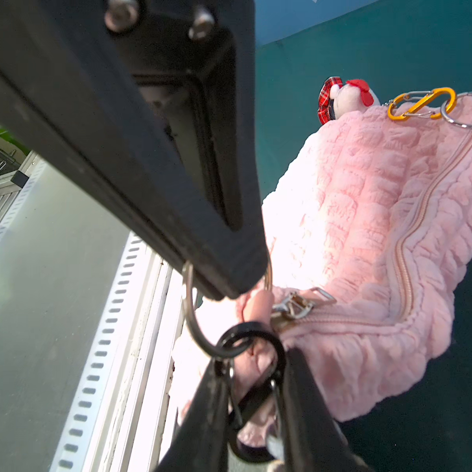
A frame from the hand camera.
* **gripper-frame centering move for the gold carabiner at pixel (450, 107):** Right 13.9 centimetres, up 7.4 centimetres
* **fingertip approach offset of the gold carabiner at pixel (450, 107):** 13.8 centimetres
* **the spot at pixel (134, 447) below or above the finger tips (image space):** Below
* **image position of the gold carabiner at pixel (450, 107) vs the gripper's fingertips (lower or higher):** Higher
